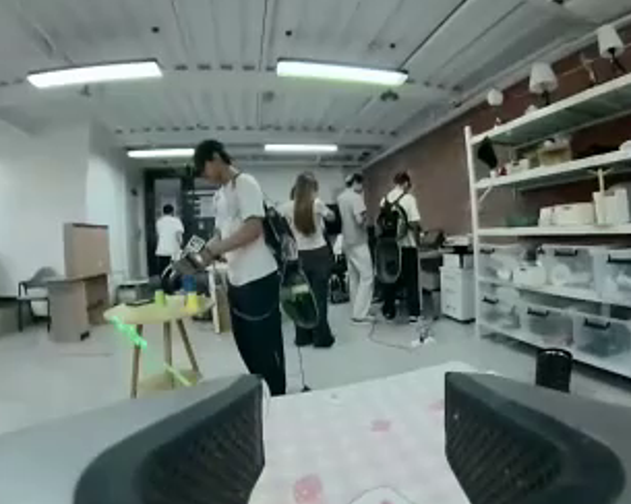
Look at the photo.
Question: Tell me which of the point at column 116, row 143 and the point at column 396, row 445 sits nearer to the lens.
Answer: the point at column 396, row 445

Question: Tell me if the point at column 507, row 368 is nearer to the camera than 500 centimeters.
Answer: yes

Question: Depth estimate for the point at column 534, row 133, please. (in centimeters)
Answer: 215 centimeters

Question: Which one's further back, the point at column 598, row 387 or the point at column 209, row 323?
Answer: the point at column 209, row 323

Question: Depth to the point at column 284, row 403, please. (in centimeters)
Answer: 52 centimeters

